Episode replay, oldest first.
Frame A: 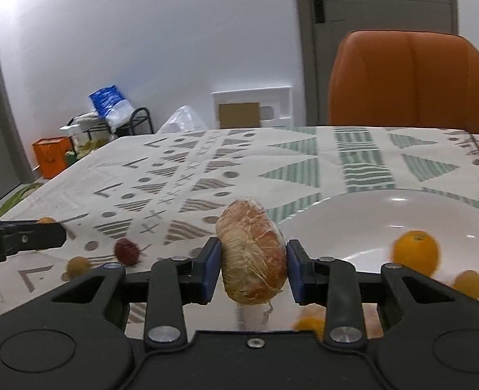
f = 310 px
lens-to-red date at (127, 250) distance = 26.3 centimetres.
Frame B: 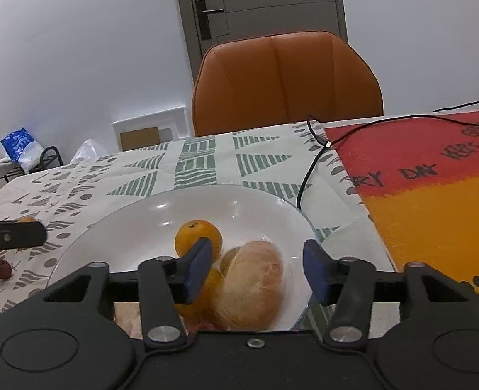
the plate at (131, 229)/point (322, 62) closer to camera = The plate at (131, 229).
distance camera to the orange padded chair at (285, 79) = 74.6 centimetres.
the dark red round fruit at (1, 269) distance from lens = 26.0 centimetres.
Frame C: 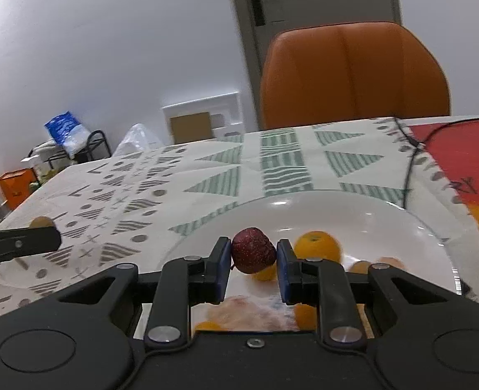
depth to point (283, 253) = 11.4 centimetres.
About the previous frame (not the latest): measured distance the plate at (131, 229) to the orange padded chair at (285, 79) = 61.3 centimetres.
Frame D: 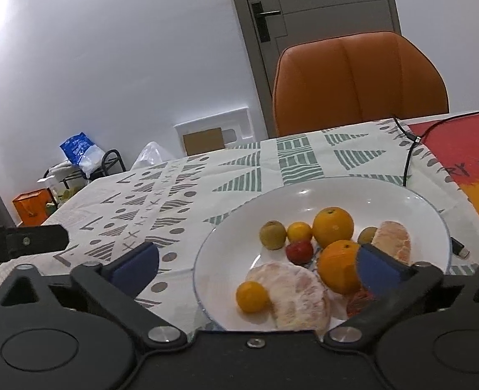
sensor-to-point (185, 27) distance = 153.4 centimetres.
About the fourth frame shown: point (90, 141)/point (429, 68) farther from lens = Point (90, 141).
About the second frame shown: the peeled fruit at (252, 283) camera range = 18.8 centimetres.
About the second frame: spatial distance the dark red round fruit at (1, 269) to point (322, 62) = 78.1 centimetres.
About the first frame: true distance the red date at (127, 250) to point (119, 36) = 187.7 centimetres.
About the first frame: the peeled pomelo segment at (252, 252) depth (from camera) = 12.0 centimetres.
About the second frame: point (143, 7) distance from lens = 138.9 centimetres.
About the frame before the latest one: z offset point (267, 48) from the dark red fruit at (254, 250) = 137.1 centimetres.
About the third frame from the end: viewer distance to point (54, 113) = 165.6 centimetres.
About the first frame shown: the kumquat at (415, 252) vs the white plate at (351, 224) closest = The kumquat.
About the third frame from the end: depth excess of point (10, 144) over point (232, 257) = 132.5 centimetres.
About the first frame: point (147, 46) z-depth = 166.9 centimetres.
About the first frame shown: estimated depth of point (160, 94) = 181.9 centimetres.
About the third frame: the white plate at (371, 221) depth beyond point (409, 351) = 17.7 centimetres.
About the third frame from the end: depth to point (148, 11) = 140.5 centimetres.
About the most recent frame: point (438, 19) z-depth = 93.5 centimetres.
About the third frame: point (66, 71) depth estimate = 165.2 centimetres.
